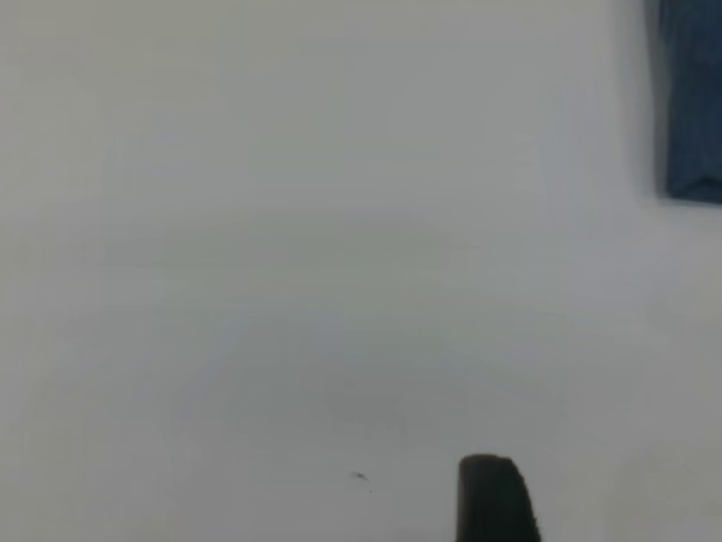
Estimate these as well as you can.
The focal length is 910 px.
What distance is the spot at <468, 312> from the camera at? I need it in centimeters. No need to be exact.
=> 45 cm.
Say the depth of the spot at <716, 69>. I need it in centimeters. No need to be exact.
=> 48 cm.
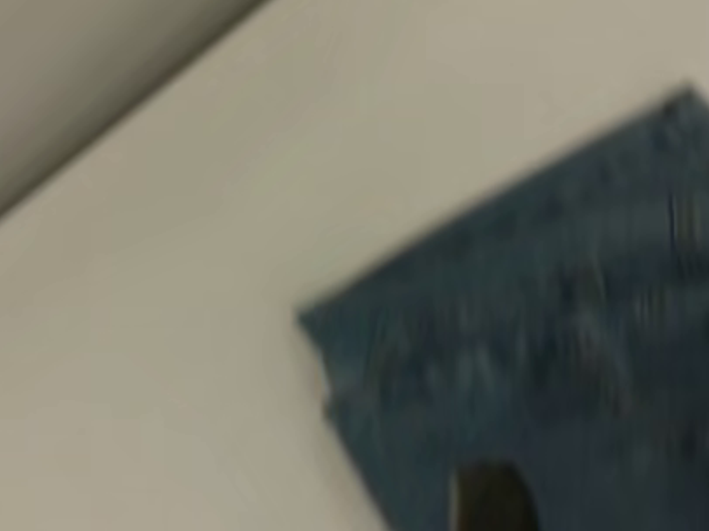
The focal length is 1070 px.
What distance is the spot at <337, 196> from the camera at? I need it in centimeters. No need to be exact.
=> 55 cm.
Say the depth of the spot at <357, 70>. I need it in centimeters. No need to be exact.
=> 56 cm.
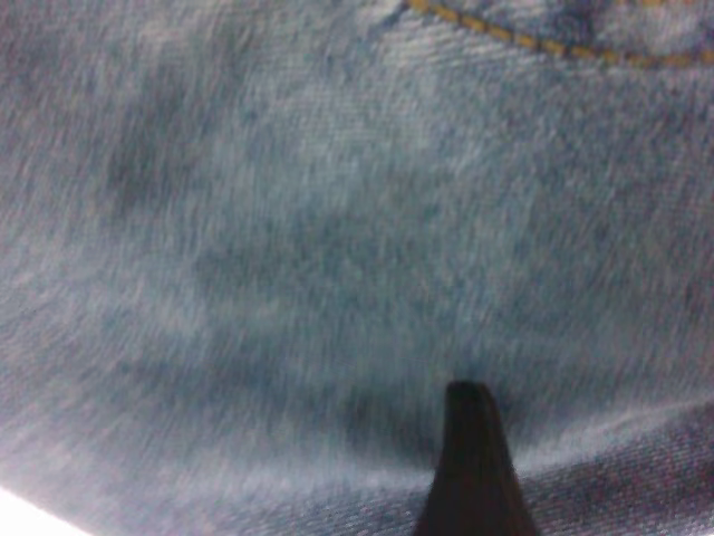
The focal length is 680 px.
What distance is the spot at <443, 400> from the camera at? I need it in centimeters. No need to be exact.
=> 12 cm.
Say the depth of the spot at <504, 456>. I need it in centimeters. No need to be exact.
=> 10 cm.
